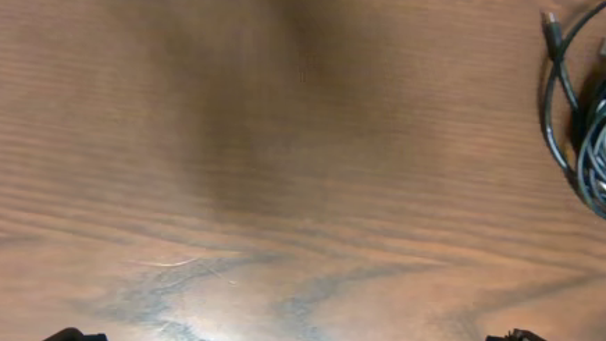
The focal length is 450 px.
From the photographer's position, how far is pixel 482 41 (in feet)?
1.027

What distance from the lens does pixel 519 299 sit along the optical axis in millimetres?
292

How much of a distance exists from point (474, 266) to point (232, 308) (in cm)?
15.8

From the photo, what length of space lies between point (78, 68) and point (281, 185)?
145 millimetres

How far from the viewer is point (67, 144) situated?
274 mm

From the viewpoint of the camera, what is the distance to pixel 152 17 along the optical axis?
0.290 m

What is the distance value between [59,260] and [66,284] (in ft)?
0.048

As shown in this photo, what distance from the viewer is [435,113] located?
0.302m

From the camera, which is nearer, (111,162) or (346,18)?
(111,162)

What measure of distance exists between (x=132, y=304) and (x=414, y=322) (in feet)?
0.575

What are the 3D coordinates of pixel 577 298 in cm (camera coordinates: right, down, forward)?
(18.3, 8.6, 29.6)

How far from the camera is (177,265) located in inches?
10.69

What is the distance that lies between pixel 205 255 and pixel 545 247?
22.3 centimetres

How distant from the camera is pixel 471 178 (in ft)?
0.982

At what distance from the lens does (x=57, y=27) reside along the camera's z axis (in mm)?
282

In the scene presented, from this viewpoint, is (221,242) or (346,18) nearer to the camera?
(221,242)

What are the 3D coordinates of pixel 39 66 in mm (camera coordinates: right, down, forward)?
(-162, -64, 278)

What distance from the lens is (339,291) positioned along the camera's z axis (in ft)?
0.919

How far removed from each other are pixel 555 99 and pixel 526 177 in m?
0.059

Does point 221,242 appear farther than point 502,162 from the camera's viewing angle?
No

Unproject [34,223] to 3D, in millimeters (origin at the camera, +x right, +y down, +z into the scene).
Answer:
(-161, 32, 265)
